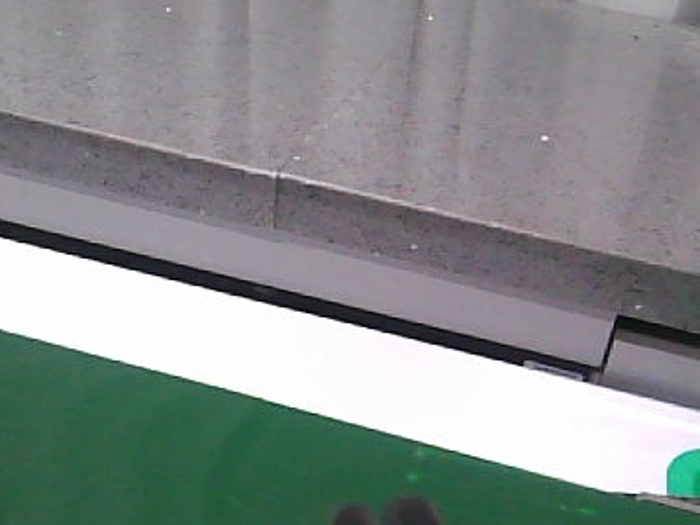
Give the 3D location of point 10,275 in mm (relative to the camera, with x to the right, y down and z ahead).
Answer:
(-215, 9, 624)

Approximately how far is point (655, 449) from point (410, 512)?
0.48m

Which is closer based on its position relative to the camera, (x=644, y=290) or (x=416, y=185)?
(x=644, y=290)

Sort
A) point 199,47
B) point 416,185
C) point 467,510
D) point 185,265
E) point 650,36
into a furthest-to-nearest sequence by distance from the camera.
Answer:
point 650,36, point 199,47, point 185,265, point 416,185, point 467,510

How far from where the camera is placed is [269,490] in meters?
0.39

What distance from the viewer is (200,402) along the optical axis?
432mm

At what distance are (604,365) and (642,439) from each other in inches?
2.38

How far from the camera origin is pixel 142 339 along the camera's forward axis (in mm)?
583

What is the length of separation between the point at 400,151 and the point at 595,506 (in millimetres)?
312

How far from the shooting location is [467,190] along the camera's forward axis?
0.61m

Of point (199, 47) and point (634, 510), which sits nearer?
point (634, 510)

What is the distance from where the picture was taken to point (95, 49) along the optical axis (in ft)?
2.42

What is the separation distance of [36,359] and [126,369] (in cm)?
4.1

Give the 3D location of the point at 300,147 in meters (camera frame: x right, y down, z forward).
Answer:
(-0.032, -0.074, 0.634)

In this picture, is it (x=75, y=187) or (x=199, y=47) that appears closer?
(x=75, y=187)

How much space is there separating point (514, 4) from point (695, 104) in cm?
27.6

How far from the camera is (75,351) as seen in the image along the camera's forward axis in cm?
45.4

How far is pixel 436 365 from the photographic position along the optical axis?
599 millimetres

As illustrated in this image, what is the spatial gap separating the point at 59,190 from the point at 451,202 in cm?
25.7

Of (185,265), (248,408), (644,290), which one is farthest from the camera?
(185,265)

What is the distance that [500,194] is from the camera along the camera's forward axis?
61.0cm

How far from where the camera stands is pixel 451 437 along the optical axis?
539 mm

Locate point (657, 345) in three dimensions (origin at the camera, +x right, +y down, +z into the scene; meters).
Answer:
(0.190, 0.051, 0.590)
